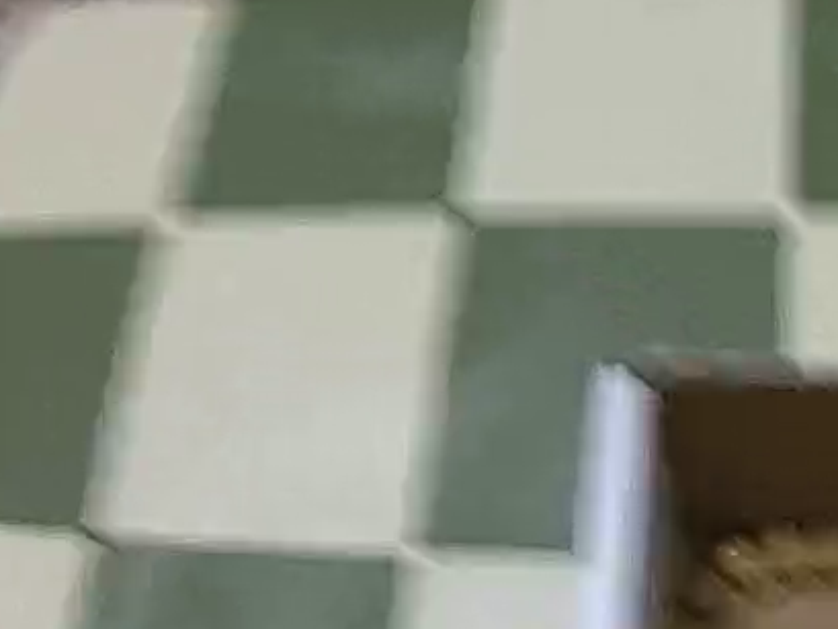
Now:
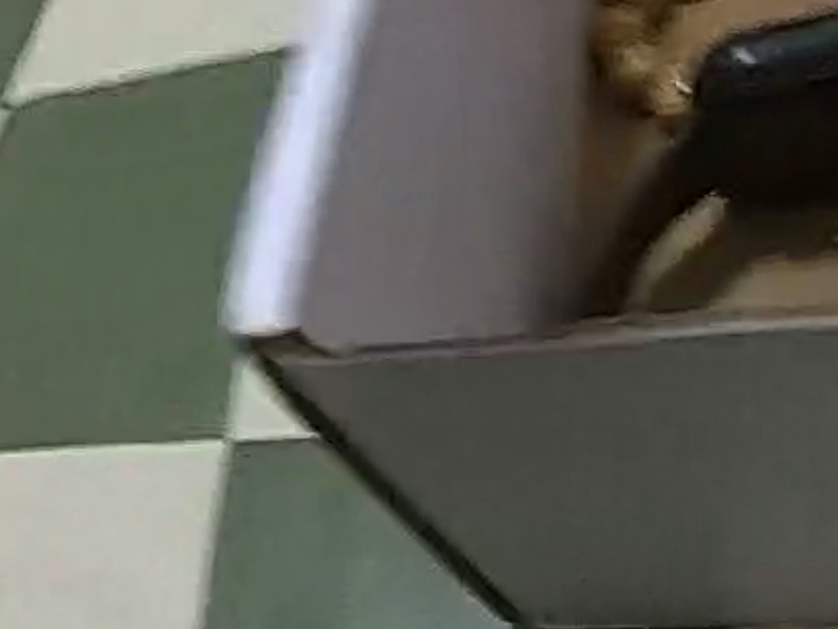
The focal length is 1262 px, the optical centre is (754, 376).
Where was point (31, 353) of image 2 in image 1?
out of view
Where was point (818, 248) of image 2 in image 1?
out of view
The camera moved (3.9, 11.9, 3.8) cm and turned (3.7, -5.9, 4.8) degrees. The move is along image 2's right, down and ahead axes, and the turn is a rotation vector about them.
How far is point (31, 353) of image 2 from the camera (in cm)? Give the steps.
In image 1: out of view, so can't triangulate
Depth by eye ~ 19.1 cm
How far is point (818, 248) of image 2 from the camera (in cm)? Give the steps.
In image 1: out of view, so can't triangulate
Depth by eye ~ 17.5 cm
